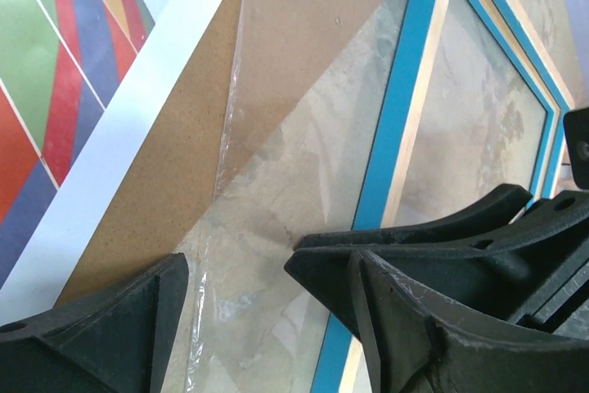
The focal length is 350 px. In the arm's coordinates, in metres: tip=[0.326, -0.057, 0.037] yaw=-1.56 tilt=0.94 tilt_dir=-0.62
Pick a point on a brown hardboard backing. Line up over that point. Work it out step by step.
Brown hardboard backing: at (181, 164)
Where the gripper would land: (232, 245)
Offset right in the image ~ -0.026 m
Offset up in the image ~ 0.039 m
Image right, in the arm's axes = (cos(yaw), sin(yaw)) = (cos(-1.56), sin(-1.56)) = (0.011, -1.000)
Image up, in the arm's axes = (-sin(yaw), cos(yaw)) = (1.000, 0.011)
Move = offset right * image right + offset up * image up = -0.026 * (0.011, -1.000) + 0.039 * (1.000, 0.011) = (0.039, 0.026) m
New position = tip + move = (0.326, -0.057) + (0.039, 0.026) = (0.365, -0.031) m
Distance to move = sqrt(0.039**2 + 0.026**2) = 0.047 m
Lined up to begin with (within 0.02 m)? 0.047 >= 0.02, so no
